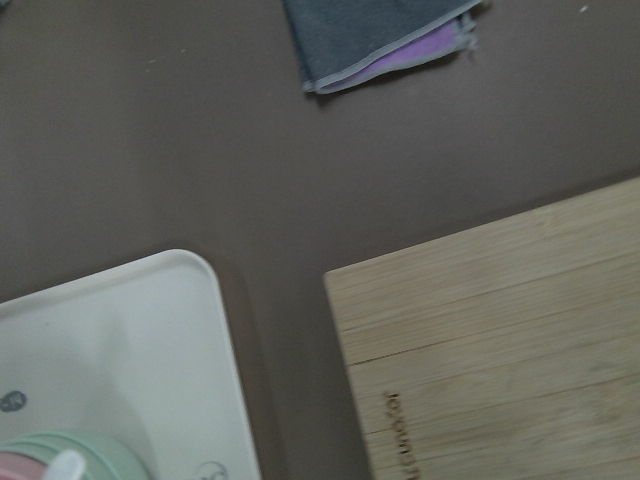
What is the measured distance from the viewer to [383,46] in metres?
0.330

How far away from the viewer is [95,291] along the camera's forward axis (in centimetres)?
36.7

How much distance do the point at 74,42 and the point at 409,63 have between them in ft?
0.935

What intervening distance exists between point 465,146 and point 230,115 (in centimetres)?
17.6

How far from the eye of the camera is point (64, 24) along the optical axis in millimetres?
399

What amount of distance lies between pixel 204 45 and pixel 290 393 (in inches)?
10.84

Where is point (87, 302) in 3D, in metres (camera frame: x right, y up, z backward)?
(-0.186, -0.051, -0.368)

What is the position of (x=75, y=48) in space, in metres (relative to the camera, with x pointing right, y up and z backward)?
(-0.210, 0.162, -0.393)

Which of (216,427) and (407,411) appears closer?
(407,411)

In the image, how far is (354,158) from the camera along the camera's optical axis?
33.5cm

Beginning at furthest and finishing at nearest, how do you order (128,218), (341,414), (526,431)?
(128,218) → (341,414) → (526,431)

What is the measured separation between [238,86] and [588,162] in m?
0.254

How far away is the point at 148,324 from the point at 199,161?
13.1 cm

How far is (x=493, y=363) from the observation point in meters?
0.295

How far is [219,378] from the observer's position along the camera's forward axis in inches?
13.35

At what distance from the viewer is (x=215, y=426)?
1.106 ft

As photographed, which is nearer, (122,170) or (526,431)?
(526,431)

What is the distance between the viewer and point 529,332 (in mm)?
292

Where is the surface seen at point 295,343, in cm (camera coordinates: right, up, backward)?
(-1.9, -7.5, -33.2)

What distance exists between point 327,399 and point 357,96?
21.8cm

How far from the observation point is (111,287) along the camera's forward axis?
36.4 cm

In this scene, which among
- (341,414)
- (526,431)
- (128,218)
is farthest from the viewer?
(128,218)

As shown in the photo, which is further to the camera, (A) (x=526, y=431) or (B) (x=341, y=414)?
(B) (x=341, y=414)
